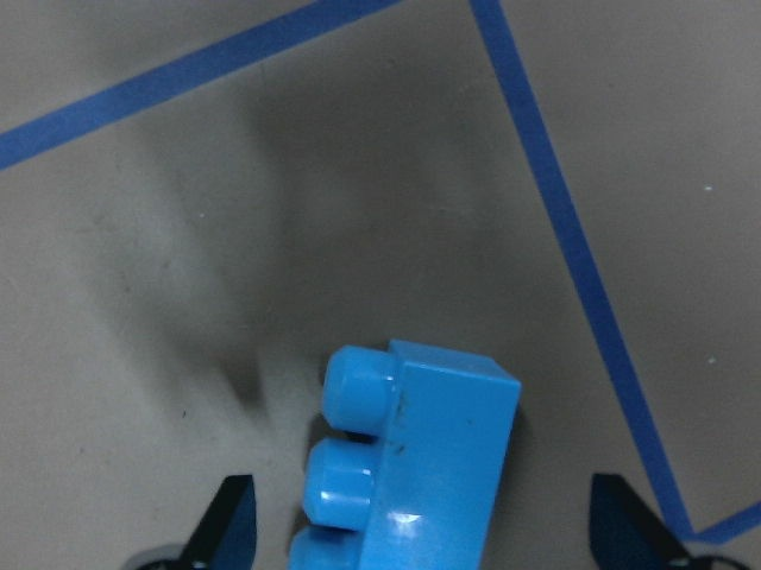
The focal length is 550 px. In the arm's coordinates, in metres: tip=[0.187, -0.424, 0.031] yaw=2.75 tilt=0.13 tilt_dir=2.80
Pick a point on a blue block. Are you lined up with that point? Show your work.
Blue block: at (400, 501)
Spot straight below the gripper: (421, 474)
Offset right in the picture ≈ -0.007 m
Offset up in the picture ≈ -0.008 m
Picture right, in the arm's axes = (cos(yaw), sin(yaw)) = (cos(2.75), sin(2.75)) = (-0.924, 0.382)
Picture up, in the arm's axes = (-sin(yaw), cos(yaw)) = (-0.382, -0.924)
Move = offset right × picture right + offset up × picture up = -0.007 × (-0.924, 0.382) + (-0.008) × (-0.382, -0.924) = (0.010, 0.005) m
Goal = tip + move = (0.187, -0.424) + (0.010, 0.005) = (0.197, -0.419) m
Distance to move = √(0.010² + 0.005²) = 0.011 m
Lined up (within 0.02 m)? 0.011 < 0.02, so yes
